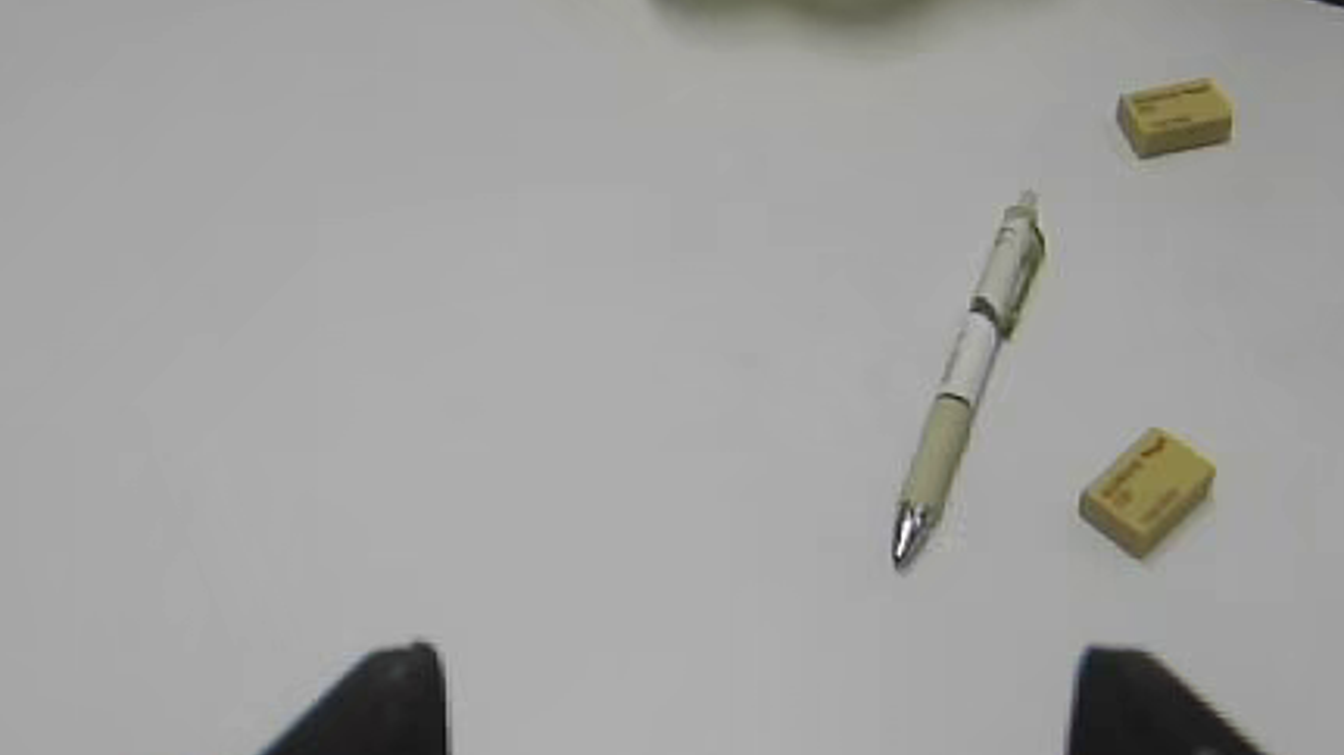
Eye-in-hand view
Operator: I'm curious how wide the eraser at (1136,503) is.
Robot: 2.1 cm
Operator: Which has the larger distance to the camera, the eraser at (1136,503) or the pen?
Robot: the pen
